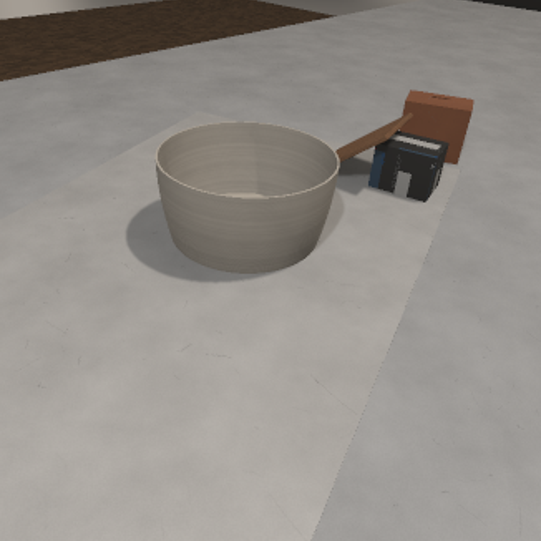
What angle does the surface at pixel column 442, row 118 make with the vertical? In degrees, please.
0
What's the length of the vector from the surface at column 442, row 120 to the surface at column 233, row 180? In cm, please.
22.3
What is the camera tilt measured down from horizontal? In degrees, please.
36
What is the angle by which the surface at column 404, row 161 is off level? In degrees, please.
90
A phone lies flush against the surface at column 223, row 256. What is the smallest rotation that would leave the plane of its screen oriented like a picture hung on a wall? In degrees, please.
11
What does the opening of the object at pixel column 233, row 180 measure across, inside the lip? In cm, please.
12.7
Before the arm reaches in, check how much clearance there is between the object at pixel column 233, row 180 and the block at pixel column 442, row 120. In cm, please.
16.1
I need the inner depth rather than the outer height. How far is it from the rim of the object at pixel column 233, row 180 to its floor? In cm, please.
6.0
